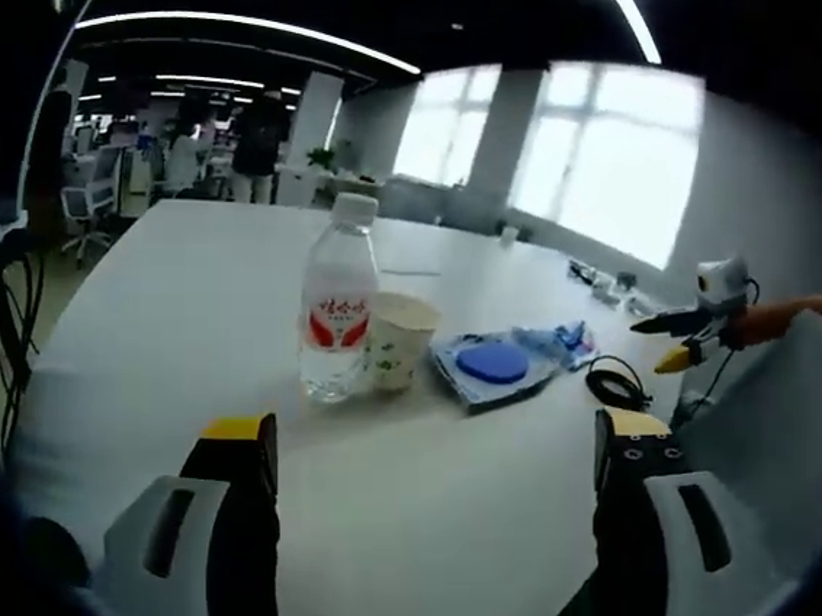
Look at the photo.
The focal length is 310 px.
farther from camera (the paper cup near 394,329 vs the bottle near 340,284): The paper cup
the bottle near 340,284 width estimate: 5.2 centimeters
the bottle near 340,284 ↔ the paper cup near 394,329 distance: 6.7 centimeters
